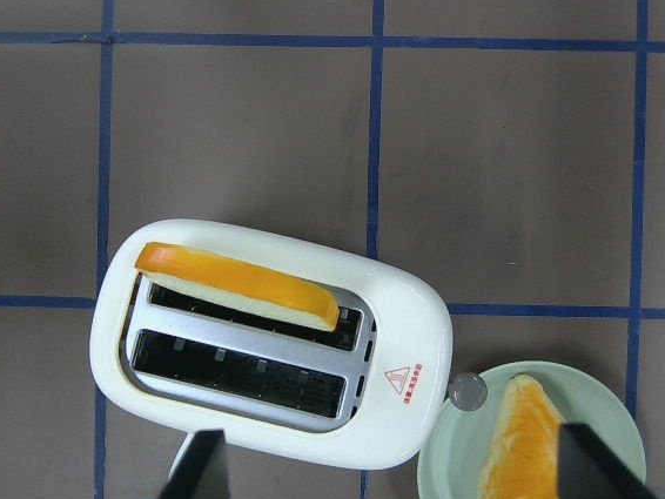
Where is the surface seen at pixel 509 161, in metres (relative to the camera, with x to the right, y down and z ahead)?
(0.161, -0.080, 0.487)

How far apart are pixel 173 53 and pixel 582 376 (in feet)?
1.52

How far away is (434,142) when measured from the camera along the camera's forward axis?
1.603 ft

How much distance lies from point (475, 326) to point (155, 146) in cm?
33.5

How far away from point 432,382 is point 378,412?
3.8cm

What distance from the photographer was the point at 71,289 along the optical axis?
1.669ft

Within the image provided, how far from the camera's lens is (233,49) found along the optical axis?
1.614 feet

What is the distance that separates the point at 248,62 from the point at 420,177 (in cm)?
18.7

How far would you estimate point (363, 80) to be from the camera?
0.49 metres

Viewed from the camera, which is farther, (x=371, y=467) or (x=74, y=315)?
(x=74, y=315)

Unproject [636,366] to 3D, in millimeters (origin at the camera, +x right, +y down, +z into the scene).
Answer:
(279, 108, 490)

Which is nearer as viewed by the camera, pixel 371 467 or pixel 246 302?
pixel 246 302

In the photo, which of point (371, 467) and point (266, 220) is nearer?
point (371, 467)

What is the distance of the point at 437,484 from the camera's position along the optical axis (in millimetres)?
494

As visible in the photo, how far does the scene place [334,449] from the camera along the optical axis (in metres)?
0.33

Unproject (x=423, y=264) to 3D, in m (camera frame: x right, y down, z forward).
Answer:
(0.083, 0.014, 0.494)

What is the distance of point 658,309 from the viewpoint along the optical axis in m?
0.49

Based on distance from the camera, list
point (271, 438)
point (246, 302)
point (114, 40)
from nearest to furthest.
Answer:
1. point (246, 302)
2. point (271, 438)
3. point (114, 40)

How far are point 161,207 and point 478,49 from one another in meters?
0.32

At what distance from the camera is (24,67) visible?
1.640 ft

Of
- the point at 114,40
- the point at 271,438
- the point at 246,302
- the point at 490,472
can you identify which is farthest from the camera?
the point at 114,40

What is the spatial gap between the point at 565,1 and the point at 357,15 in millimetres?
189

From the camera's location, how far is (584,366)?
492 millimetres
